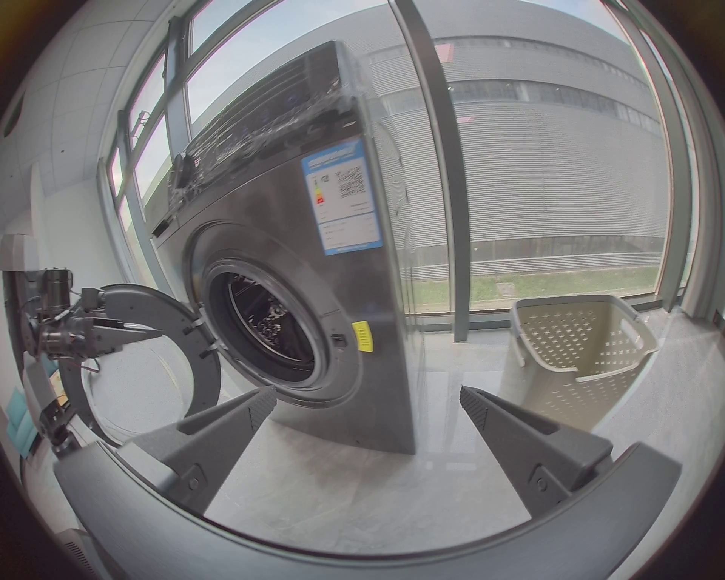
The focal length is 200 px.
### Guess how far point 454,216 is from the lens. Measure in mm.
around 609 millimetres

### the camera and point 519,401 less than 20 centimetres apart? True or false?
false

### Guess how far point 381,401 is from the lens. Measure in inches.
around 13.2 inches

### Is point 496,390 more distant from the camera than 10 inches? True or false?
true

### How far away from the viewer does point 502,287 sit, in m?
around 0.750 metres

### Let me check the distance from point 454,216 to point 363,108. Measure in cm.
around 56.0 centimetres

